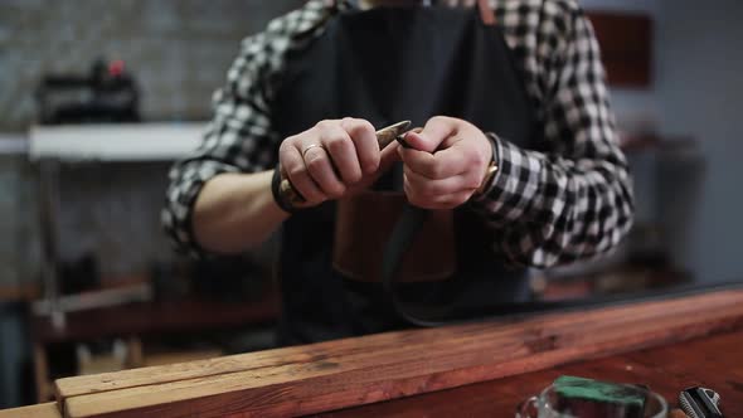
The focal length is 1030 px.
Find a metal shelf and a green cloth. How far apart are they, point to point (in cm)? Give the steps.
Metal shelf: at (115, 141), depth ≈ 221.2 cm
Green cloth: at (597, 392), depth ≈ 84.3 cm
Difference across the image ≈ 79.0 cm
Depth difference = 221.2 - 84.3 = 136.9 cm
Distance = √(difference across the image² + depth difference²) = √(79.0² + 136.9²) = 158.1 cm
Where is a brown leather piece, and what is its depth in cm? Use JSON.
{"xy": [374, 236], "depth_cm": 117.5}
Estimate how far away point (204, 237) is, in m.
1.276
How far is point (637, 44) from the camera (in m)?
3.249
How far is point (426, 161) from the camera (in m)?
0.958
